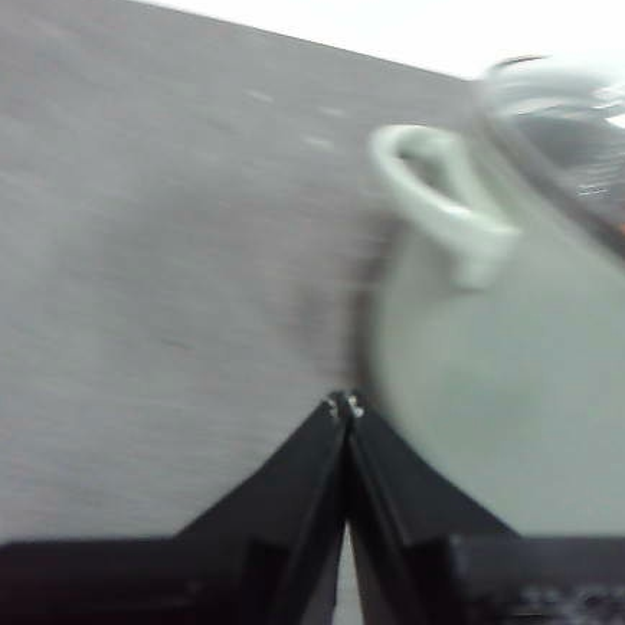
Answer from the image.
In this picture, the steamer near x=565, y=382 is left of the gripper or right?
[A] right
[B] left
A
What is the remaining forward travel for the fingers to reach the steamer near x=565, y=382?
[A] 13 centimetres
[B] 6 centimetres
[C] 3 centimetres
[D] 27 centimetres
B
